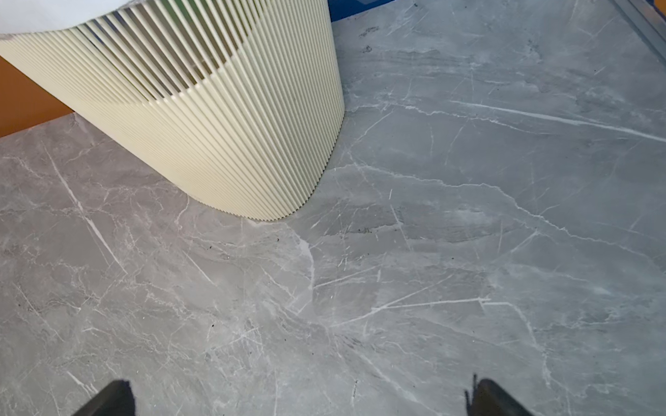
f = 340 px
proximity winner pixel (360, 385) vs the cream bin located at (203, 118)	The cream bin located at (203, 118)
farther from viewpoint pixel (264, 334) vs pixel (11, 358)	Pixel (11, 358)
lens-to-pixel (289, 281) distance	14 inches
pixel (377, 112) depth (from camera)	17 inches
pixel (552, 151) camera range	14 inches
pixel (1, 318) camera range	16 inches
